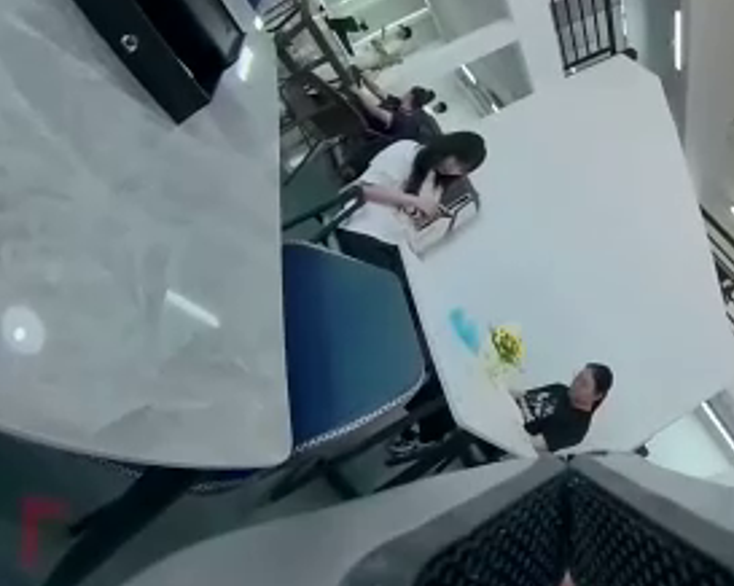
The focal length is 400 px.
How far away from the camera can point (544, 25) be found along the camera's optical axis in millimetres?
3531

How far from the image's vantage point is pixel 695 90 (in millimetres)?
3900

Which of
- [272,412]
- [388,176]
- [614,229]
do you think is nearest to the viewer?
[272,412]

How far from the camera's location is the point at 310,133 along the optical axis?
2383 millimetres

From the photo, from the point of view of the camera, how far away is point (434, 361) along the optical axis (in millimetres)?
1074

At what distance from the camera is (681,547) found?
5.3cm

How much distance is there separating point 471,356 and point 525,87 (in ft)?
13.115

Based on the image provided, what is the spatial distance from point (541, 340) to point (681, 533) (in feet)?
9.148

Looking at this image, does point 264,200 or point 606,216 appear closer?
point 264,200

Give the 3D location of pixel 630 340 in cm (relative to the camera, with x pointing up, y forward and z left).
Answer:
(-35.4, 228.6, -167.9)

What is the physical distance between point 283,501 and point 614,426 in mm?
1951

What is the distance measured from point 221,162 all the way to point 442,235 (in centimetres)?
294.8

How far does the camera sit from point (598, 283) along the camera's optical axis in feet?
8.300

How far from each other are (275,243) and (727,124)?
22.838 feet

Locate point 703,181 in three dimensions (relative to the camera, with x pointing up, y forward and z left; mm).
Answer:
(1890, 4997, -5419)

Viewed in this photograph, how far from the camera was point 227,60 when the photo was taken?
1.876ft

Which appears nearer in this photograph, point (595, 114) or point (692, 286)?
point (692, 286)

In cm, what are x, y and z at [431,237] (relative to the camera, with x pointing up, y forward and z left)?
(45.5, 339.6, -51.3)

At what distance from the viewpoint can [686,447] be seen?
301.2cm

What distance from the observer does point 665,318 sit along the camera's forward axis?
7.224 feet

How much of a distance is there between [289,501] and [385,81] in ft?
12.617

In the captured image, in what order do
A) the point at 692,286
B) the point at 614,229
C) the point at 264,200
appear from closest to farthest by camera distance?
the point at 264,200, the point at 692,286, the point at 614,229

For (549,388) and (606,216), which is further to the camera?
(606,216)
